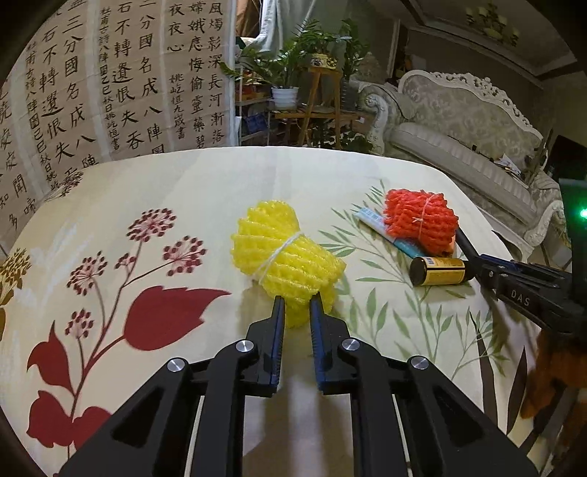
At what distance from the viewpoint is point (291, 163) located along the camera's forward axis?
0.306 meters

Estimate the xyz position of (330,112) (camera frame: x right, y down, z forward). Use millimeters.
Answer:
(201, -798, 1154)

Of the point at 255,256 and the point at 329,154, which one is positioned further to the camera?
the point at 329,154

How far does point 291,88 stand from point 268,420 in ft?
4.406

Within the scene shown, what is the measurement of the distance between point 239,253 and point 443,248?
172mm

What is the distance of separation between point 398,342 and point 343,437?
0.075 meters

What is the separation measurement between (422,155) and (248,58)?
4.233 feet

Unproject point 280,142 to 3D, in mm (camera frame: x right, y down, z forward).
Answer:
(-119, -777, 1546)

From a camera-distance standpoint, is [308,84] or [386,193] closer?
[386,193]

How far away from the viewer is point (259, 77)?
1092mm

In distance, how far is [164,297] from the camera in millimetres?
144

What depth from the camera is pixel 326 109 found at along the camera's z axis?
3.826 ft

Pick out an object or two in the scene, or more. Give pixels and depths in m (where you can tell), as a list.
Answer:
- yellow foam net (284, 257)
- floral tablecloth (183, 191): 0.241 m

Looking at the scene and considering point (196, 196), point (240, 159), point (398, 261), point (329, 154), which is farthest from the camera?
point (329, 154)

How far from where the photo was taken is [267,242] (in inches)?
5.09

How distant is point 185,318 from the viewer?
0.136 metres

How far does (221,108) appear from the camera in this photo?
0.885 m

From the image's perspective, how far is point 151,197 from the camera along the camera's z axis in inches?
9.07
